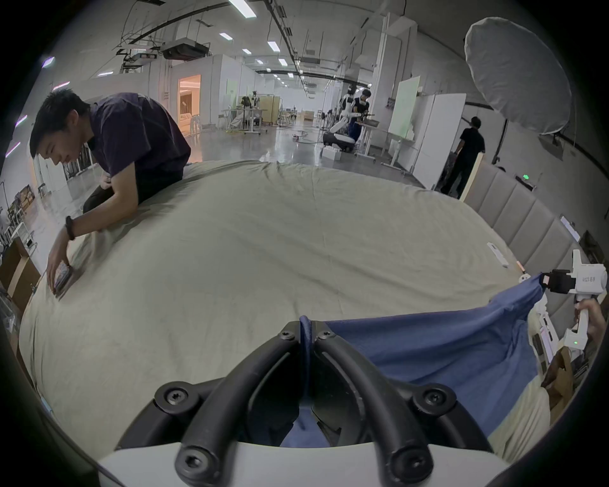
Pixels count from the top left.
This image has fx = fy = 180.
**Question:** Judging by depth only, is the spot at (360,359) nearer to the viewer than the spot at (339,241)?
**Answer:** Yes

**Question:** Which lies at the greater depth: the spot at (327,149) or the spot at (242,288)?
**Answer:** The spot at (327,149)

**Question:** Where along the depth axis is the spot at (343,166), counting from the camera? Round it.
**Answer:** 2.61 m

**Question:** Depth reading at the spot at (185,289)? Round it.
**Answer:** 0.25 m

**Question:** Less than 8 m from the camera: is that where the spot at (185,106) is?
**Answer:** Yes

